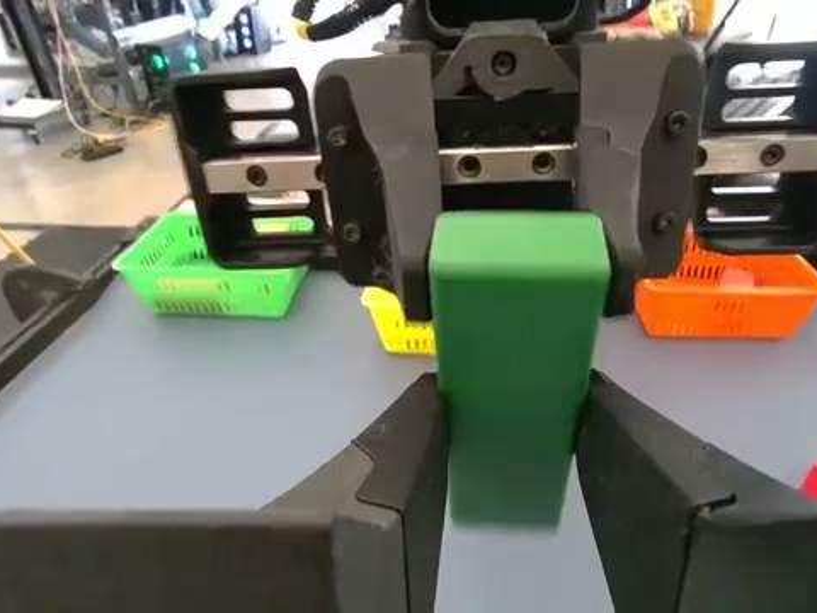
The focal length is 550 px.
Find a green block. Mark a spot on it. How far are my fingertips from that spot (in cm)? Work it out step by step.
Where the fingertips would meet: pixel (508, 408), depth: about 11.0 cm
Green block: pixel (518, 263), depth: about 8.1 cm
Ahead = object depth - fingertip depth = 8.1 - 11.0 = -2.9 cm
Right of the fingertips: about -0.1 cm
Down from the fingertips: about -2.6 cm
Total distance = sqrt(ahead^2 + right^2 + down^2) = sqrt((-2.9)^2 + (-0.1)^2 + (-2.6)^2) = 3.9 cm
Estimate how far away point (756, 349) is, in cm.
46.4
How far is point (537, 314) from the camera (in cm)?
8.4
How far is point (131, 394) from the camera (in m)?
0.42
